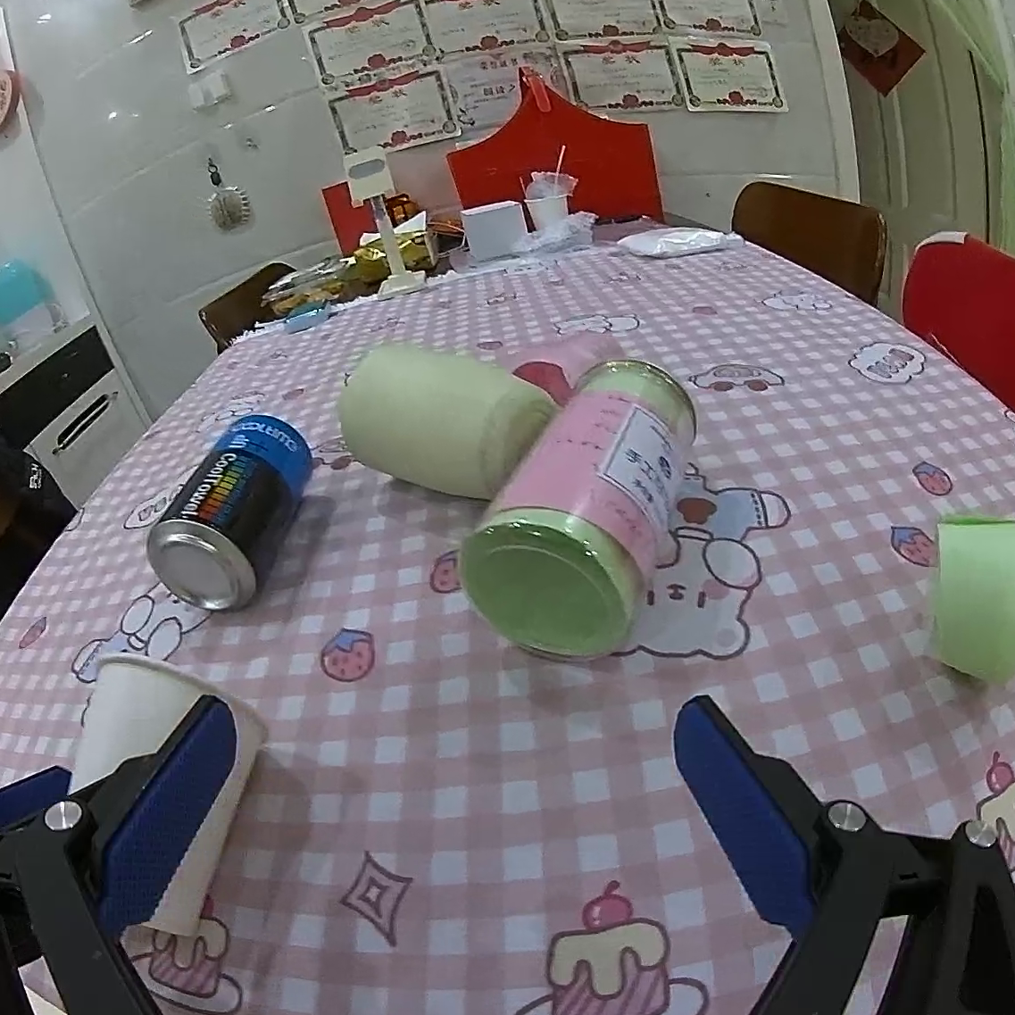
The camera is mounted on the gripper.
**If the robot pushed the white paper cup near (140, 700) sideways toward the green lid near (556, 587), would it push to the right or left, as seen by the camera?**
right

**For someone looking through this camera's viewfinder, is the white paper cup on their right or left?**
left

